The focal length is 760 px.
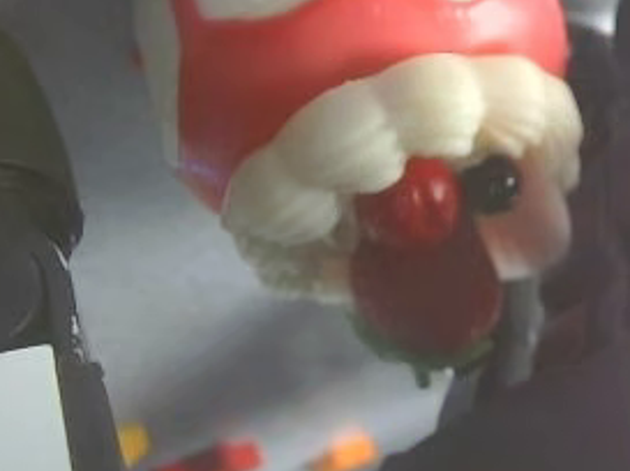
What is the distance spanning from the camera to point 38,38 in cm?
13.2

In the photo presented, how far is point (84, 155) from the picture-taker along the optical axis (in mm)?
163

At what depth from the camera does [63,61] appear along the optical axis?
5.44 inches

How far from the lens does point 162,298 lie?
0.781 feet

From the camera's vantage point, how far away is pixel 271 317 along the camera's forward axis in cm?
28.3

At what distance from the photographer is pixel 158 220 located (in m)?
0.194
